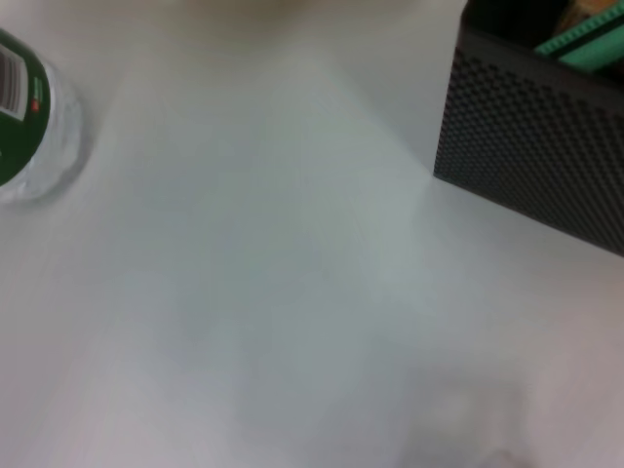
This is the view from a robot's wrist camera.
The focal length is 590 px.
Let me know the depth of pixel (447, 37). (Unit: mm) 211 mm.
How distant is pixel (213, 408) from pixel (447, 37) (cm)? 15.4 cm.
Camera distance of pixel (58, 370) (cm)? 21.7 cm.
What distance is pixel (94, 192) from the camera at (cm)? 22.5 cm.
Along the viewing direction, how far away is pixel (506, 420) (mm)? 191 mm.
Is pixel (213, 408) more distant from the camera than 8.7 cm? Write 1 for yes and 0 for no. 1
